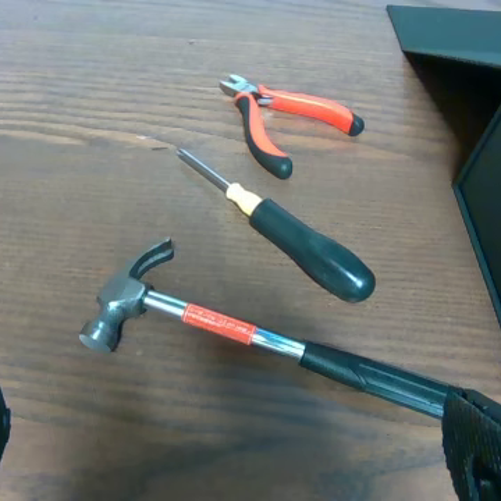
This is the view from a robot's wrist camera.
[request] how much further forward from fingertips to the hammer at pixel (x=128, y=298)
Give it in mm. Roughly is fine. Spell it out.
[reply] One hundred thirteen millimetres.
[request] Must the jaws be moved left so they line up with the screwdriver at pixel (x=323, y=258)?
[reply] No.
[request] Please state the horizontal and vertical adjustment that aligns the gripper's axis with the pliers at pixel (x=255, y=96). Give it in mm. Roughly is fine. Spell it out.
[reply] Nineteen millimetres to the right, thirty millimetres up.
[request] Looking at the image, is the hammer at pixel (x=128, y=298) situated on the gripper's left or right?
[reply] Left.
[request] If the hand keeps moving straight where it points, how far until the fingertips are level with the screwdriver at pixel (x=323, y=258) (mm)? Roughly is fine. Spell it out.
[reply] One hundred thirty-six millimetres.
[request] How far past the fingertips, in the pointing direction, is the pliers at pixel (x=255, y=96) (mm)? Roughly is fine. Spell it out.
[reply] Two hundred sixty-seven millimetres.
